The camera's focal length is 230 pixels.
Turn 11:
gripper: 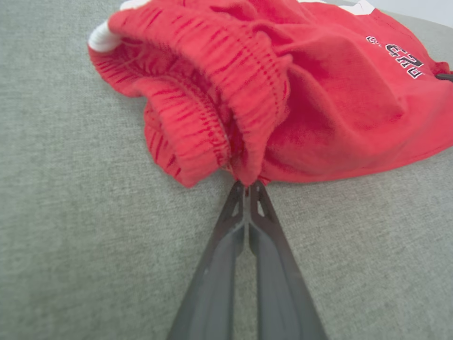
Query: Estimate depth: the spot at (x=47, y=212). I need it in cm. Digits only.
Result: 8.4
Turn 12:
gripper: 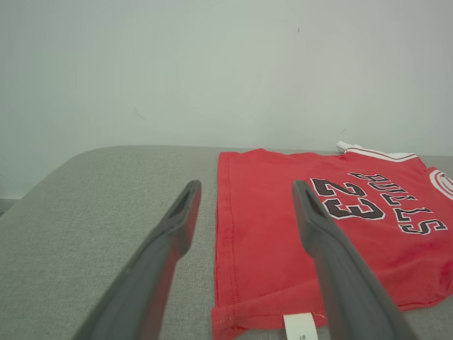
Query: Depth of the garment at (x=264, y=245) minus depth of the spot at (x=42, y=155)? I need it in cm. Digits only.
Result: -41.7
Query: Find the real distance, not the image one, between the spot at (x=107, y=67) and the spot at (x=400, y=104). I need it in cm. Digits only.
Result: 76.0
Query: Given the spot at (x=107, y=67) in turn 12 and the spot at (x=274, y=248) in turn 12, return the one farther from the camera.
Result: spot at (x=107, y=67) in turn 12
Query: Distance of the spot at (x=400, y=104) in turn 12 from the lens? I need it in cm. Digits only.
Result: 58.8
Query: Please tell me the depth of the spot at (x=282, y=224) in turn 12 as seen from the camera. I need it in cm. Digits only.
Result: 26.4
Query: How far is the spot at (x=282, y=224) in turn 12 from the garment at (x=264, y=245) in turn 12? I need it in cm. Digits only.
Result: 3.7
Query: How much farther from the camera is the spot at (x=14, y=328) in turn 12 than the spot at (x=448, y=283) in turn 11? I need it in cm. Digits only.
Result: 7.6
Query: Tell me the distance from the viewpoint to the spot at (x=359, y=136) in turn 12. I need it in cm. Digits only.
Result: 63.3
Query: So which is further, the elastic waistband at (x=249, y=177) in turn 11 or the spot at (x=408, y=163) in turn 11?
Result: spot at (x=408, y=163) in turn 11
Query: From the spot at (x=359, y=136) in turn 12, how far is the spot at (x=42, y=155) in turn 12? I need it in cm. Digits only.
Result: 89.2
